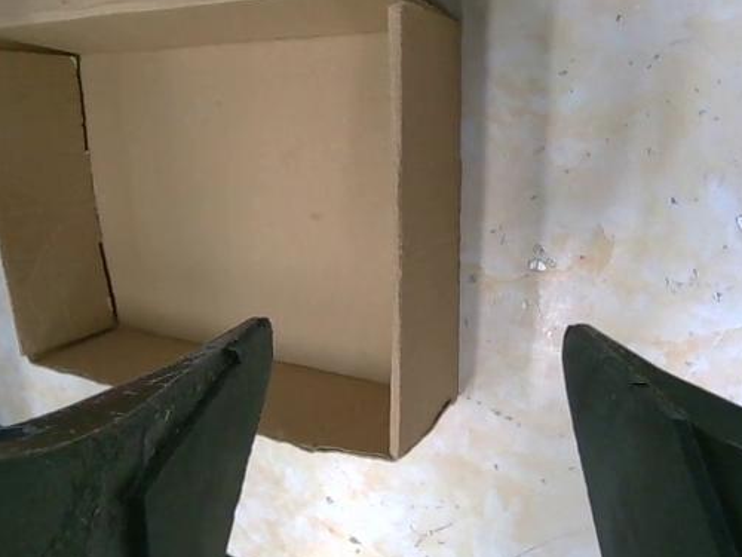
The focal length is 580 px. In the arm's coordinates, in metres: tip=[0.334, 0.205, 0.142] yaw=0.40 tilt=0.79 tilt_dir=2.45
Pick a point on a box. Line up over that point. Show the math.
Box: pixel (215, 94)
Where the gripper would land: (533, 259)
Offset right in the picture ≈ -0.180 m
Offset up in the picture ≈ 0.077 m
Picture right, in the arm's axes = (cos(yaw), sin(yaw)) = (cos(0.40), sin(0.40)) = (0.921, 0.389)
Picture up, in the arm's axes = (-sin(yaw), cos(yaw)) = (-0.389, 0.921)
Move = offset right × picture right + offset up × picture up = -0.180 × (0.921, 0.389) + 0.077 × (-0.389, 0.921) = (-0.196, 0.001) m
Target = tip + move = (0.334, 0.205) + (-0.196, 0.001) = (0.138, 0.206) m
Length of the move = √((-0.196)² + 0.001²) = 0.196 m
Already lined up (within 0.02 m)? 0.196 ≥ 0.02, so no
